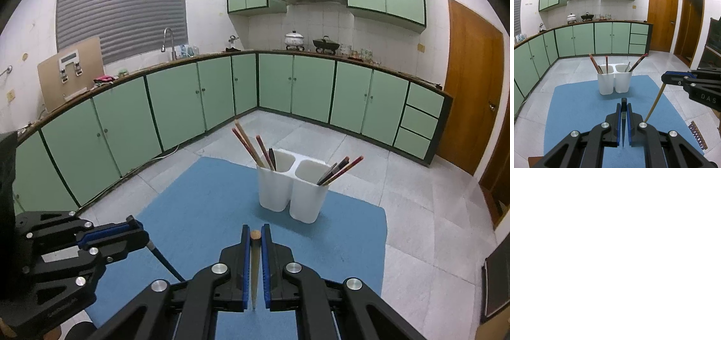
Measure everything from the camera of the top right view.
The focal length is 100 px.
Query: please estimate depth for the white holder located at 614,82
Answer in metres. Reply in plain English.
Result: In camera coordinates, the white holder located at 614,82 has a depth of 0.436 metres.
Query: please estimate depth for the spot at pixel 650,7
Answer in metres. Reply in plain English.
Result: In camera coordinates, the spot at pixel 650,7 has a depth of 1.818 metres.
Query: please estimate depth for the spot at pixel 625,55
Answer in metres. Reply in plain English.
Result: In camera coordinates, the spot at pixel 625,55 has a depth of 2.136 metres.
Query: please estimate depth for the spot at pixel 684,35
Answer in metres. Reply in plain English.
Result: In camera coordinates, the spot at pixel 684,35 has a depth of 2.128 metres.
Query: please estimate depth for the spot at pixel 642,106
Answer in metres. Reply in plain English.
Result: In camera coordinates, the spot at pixel 642,106 has a depth of 0.406 metres.
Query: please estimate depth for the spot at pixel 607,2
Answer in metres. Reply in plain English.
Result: In camera coordinates, the spot at pixel 607,2 has a depth of 1.735 metres.
